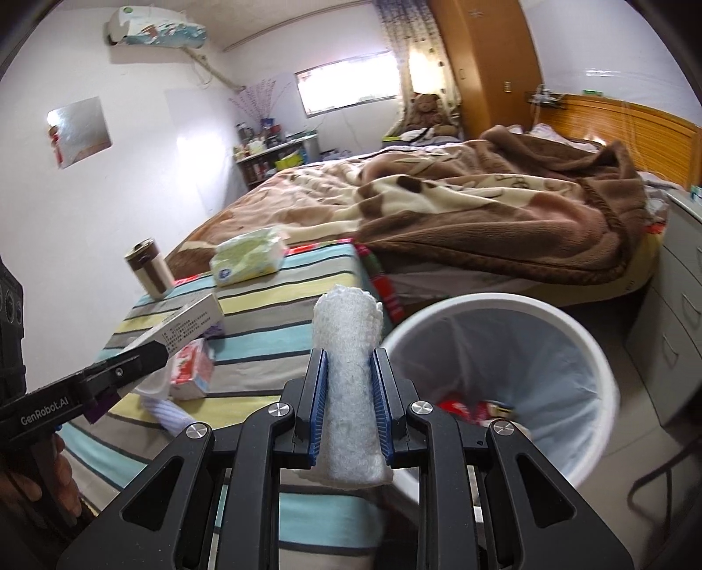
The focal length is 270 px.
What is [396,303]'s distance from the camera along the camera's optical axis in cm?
54.5

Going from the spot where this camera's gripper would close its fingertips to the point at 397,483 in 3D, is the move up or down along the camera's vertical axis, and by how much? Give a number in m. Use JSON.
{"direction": "down", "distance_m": 0.099}

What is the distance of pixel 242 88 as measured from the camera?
6.859ft

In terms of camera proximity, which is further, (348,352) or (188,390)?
(188,390)

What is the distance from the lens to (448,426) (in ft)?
0.223

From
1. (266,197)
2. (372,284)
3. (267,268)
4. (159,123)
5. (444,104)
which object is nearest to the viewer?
(267,268)

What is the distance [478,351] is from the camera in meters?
0.305

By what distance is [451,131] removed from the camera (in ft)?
6.464

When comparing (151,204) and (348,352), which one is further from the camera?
(151,204)

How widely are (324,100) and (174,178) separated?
63.93 inches

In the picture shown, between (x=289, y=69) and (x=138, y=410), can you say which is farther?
(x=289, y=69)

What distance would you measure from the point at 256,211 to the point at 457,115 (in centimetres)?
216.9

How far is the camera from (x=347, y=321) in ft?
0.424

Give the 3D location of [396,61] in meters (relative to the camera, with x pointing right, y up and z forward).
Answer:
(0.474, 2.076, 1.749)

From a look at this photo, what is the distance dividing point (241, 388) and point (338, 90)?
276.3cm

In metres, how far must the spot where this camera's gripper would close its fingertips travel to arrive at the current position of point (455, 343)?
0.223

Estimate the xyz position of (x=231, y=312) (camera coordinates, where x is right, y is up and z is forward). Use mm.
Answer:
(-178, -35, 400)

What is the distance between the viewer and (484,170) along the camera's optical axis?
0.839 m

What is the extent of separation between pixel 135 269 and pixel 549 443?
75.6 cm

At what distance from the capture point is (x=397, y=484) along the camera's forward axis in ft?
0.493

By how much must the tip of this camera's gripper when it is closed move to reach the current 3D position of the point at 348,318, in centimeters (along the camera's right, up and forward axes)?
(0.1, 2.3, 0.1)

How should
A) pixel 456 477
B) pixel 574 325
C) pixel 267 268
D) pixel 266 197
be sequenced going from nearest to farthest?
pixel 456 477 → pixel 574 325 → pixel 267 268 → pixel 266 197

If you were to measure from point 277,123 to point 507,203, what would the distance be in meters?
2.543

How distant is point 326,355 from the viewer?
4.64 inches

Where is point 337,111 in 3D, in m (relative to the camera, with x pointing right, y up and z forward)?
(-0.067, 1.765, 2.236)

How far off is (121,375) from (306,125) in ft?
9.280

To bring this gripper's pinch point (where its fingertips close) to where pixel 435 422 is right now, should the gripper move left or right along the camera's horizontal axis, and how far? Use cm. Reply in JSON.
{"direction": "right", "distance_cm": 2.6}
